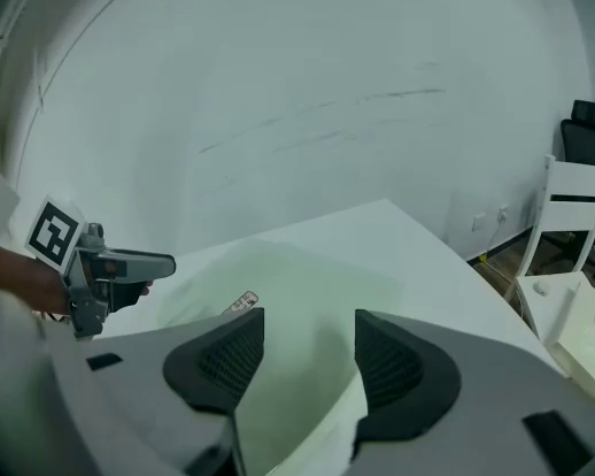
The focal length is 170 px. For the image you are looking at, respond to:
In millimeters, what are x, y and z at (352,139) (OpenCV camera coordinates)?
(197, -355, 554)

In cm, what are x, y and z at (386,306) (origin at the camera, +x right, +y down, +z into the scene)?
(12.1, 9.6, 21.7)

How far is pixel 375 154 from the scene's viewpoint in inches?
22.71

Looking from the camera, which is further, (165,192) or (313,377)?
(165,192)

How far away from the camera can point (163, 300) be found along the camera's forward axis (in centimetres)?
38.8

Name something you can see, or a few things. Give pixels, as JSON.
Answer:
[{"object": "folder", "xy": [281, 298]}]

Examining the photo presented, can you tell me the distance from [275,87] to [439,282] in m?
0.695

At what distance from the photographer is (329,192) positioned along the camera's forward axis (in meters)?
0.658

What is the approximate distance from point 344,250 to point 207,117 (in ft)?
2.130

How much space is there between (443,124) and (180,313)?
1063mm

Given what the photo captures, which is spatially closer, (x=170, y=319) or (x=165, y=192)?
(x=170, y=319)

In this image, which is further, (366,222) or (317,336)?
(366,222)

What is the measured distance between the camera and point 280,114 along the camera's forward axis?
514 millimetres

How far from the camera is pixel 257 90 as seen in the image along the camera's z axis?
1.539 ft

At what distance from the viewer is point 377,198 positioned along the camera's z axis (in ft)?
2.181

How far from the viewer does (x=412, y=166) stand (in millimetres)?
590

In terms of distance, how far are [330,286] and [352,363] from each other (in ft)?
0.372

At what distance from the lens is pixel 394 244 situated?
0.317m
